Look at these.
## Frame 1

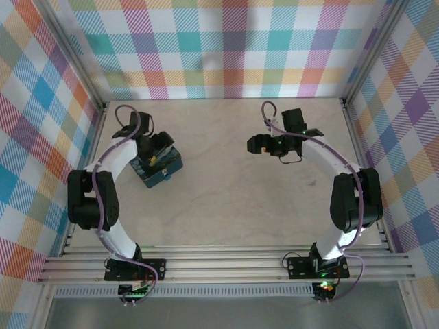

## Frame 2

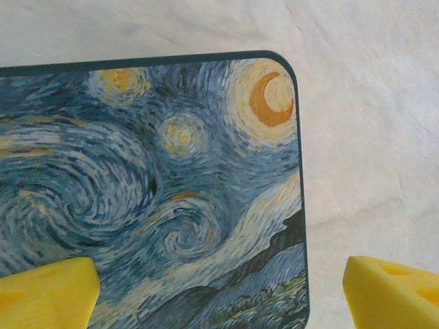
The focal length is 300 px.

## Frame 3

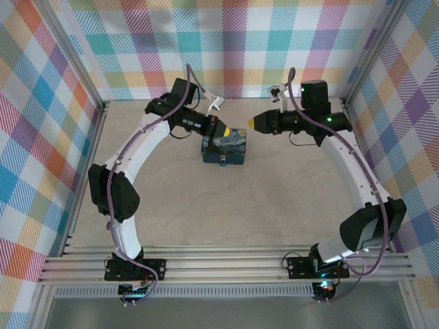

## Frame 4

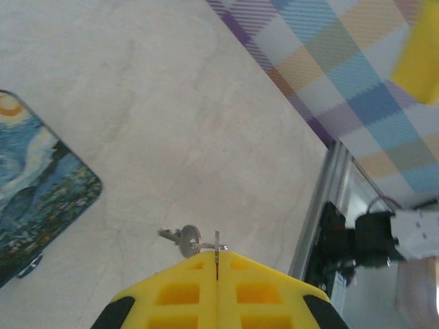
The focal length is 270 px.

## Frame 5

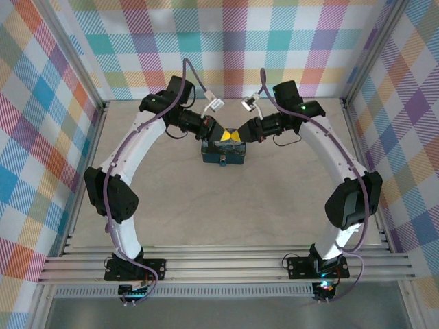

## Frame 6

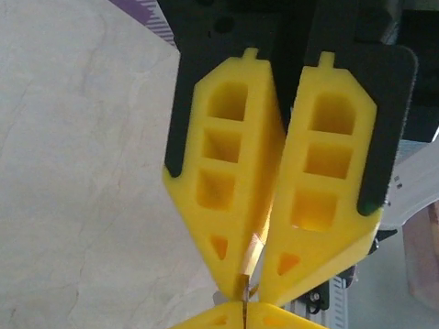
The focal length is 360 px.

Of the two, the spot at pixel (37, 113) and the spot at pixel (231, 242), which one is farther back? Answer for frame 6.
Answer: spot at pixel (37, 113)
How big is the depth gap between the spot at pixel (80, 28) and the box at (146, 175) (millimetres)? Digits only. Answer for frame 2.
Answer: 51
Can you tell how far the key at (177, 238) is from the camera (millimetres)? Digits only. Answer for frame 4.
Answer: 360
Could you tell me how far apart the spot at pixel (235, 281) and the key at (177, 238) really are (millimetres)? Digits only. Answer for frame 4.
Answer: 303
